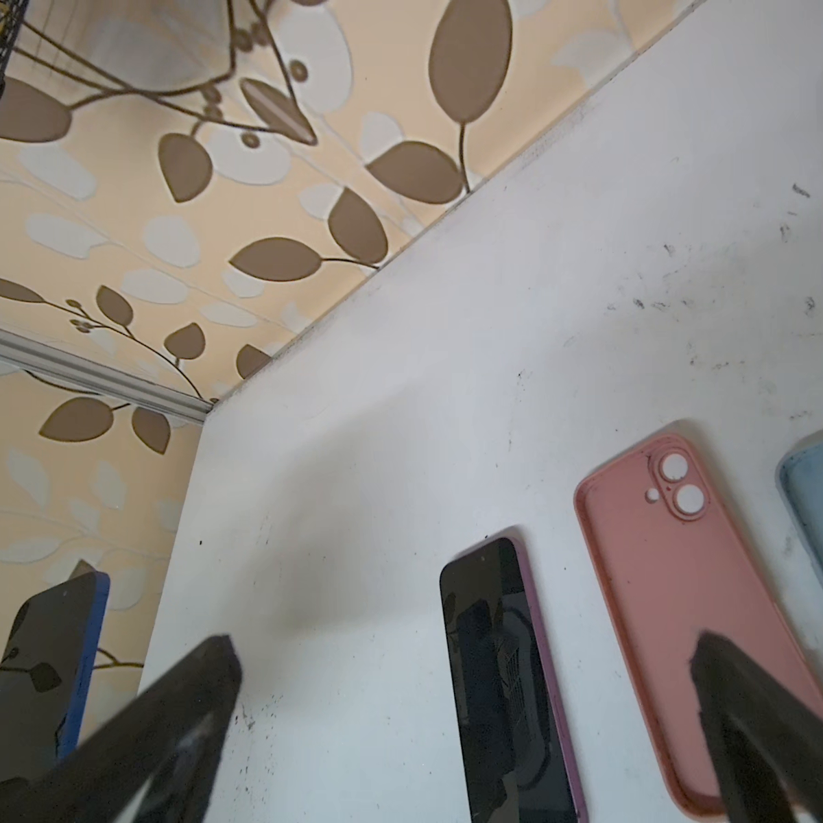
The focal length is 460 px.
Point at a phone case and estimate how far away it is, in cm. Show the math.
Location: (678, 575)
Edges: (625, 657), (765, 586)
Span in pixels = sqrt((765 - 625)^2 + (657 - 586)^2) = 157 px
True span ≈ 7.3 cm
Depth = focal length * true span / span in pixels = 460 * 7.3 / 157 = 21.4 cm
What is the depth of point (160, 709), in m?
0.076
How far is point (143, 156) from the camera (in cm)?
47.9
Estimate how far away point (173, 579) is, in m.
0.700
